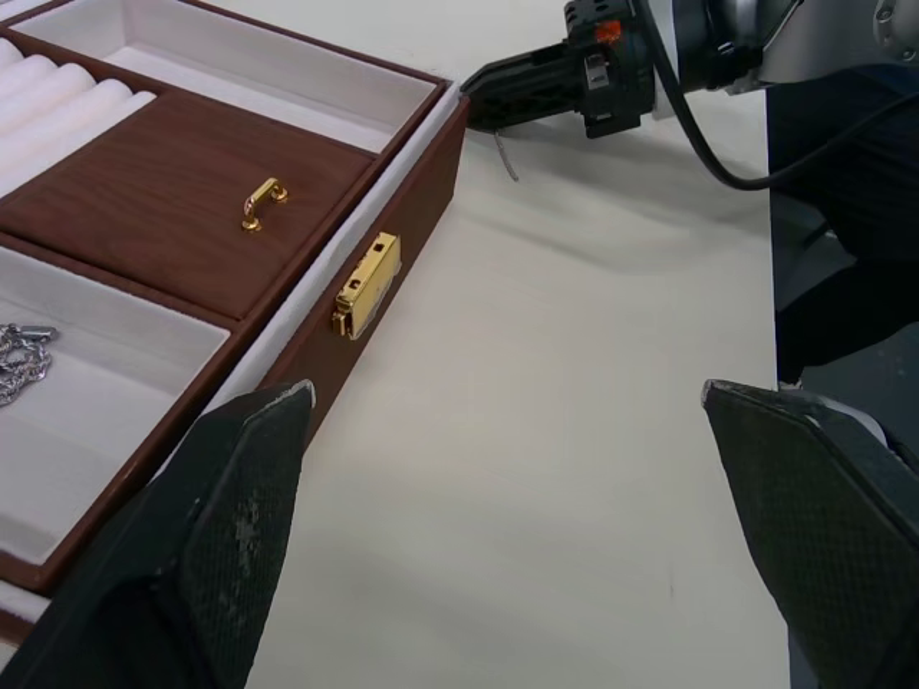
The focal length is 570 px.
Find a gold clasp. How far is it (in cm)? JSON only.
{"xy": [366, 284], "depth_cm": 16.6}
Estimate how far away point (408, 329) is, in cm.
22.4
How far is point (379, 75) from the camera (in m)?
0.237
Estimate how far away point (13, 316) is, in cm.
14.8
